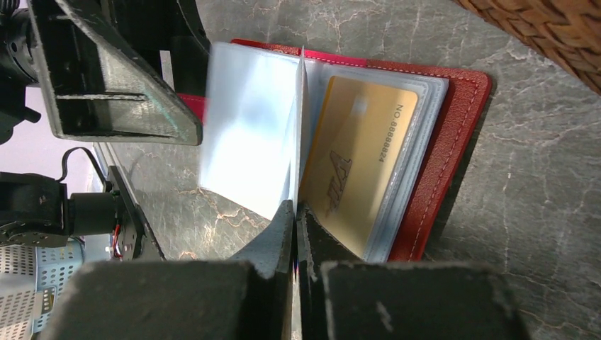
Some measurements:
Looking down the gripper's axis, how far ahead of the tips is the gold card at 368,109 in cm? 2.6 centimeters
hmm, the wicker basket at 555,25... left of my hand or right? Right
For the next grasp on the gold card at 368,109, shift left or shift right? Right
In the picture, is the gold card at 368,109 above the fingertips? Yes
